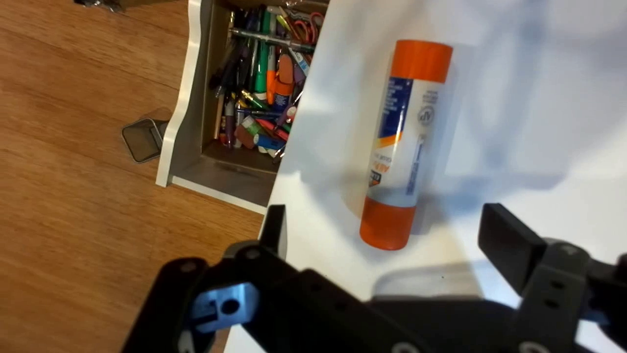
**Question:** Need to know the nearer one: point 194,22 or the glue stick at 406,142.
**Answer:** The glue stick at 406,142 is in front.

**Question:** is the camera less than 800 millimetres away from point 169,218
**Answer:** no

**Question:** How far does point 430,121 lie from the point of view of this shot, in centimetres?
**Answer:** Roughly 18.3 centimetres.

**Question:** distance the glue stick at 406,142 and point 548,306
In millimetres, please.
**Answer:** It comes to 110 millimetres.

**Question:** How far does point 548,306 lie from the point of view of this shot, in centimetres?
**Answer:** Its depth is about 8.4 centimetres.

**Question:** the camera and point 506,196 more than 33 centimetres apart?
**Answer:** no

